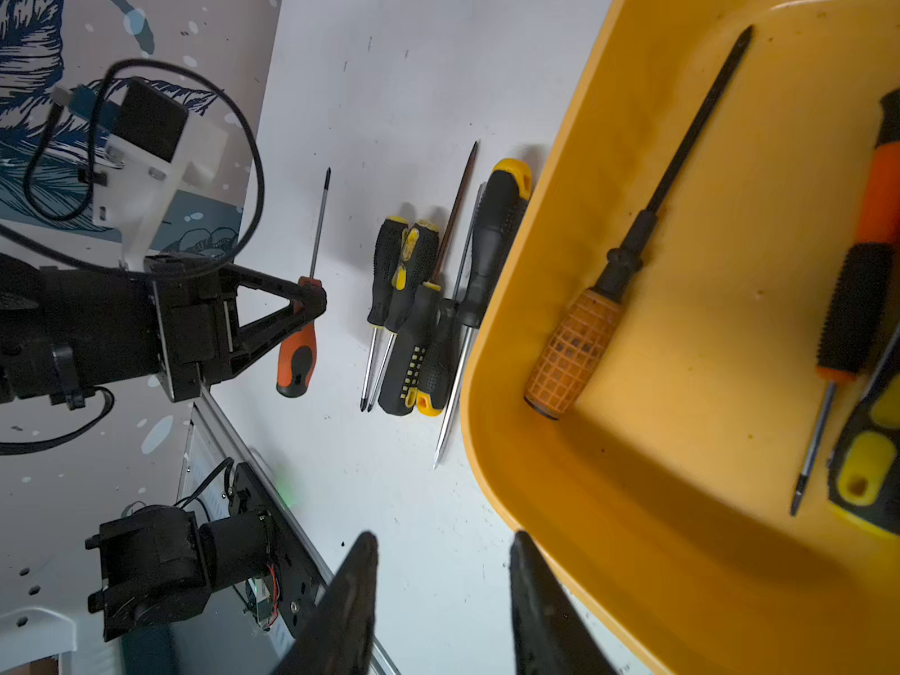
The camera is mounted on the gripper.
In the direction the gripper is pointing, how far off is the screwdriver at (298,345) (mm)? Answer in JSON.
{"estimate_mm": 169}

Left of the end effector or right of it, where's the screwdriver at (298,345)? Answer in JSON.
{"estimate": "left"}

